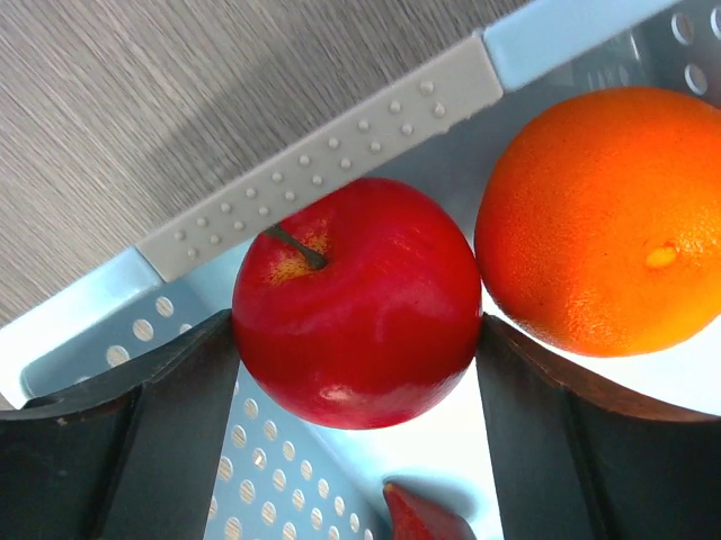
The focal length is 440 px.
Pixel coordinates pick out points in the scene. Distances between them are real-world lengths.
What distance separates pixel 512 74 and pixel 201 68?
0.118 metres

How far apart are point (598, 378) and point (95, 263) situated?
0.198 m

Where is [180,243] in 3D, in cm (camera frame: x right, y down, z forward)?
(-4.0, -0.6, 9.7)

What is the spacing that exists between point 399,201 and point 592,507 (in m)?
0.083

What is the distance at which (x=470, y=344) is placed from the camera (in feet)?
0.417

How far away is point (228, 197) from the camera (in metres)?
0.093

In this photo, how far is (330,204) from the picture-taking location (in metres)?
0.126

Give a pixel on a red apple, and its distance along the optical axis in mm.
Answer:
(355, 305), 112 mm

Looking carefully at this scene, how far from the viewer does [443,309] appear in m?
0.117

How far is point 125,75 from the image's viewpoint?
0.519 feet

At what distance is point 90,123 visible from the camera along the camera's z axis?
0.167 metres

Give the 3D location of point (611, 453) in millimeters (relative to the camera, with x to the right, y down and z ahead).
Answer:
(38, 28, 66)

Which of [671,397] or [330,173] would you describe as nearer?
[330,173]

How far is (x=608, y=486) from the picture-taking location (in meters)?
0.067

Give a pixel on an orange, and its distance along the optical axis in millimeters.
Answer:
(603, 219), 111 millimeters

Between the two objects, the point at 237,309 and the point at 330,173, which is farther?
the point at 237,309

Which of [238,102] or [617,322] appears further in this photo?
[238,102]

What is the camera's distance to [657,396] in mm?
200

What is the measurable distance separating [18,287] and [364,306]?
0.608ft
